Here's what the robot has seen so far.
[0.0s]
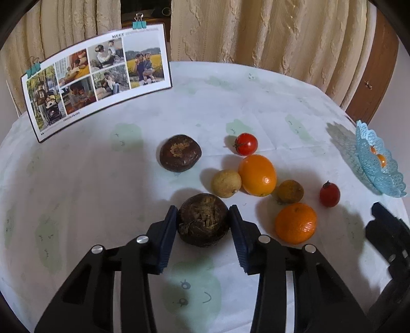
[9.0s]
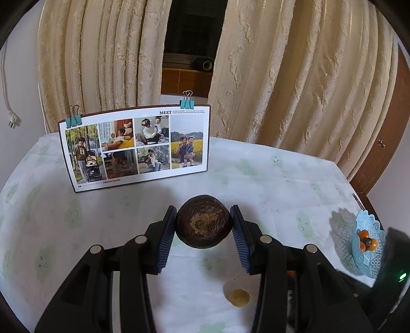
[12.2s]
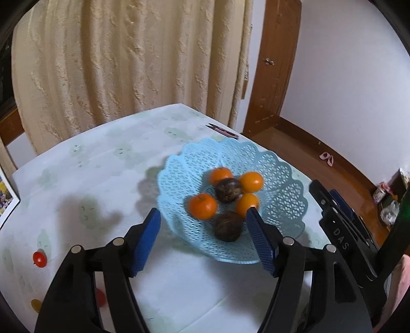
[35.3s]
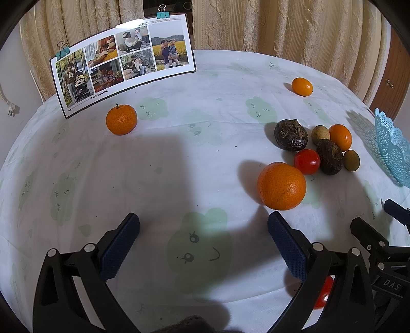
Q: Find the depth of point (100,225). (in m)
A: 0.107 m
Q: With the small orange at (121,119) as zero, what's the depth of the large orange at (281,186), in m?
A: -0.058 m
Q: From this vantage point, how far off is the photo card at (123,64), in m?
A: 0.219 m
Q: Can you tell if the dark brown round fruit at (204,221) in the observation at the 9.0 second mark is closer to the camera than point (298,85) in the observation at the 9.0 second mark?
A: yep
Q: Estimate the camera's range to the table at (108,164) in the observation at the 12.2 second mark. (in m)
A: 0.283 m
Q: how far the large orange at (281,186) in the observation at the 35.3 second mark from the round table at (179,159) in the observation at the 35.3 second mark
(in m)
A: 0.092 m
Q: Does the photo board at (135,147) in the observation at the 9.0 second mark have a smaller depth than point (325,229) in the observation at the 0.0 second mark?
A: nope
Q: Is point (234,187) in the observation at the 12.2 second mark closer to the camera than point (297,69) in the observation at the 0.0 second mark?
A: yep
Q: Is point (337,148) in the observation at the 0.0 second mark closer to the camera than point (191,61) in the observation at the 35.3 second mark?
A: yep
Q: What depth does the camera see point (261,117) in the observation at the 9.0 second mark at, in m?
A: 0.538 m
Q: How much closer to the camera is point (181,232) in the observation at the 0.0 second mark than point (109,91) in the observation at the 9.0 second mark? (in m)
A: 0.316 m
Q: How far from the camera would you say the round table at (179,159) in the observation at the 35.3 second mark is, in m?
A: 0.146 m
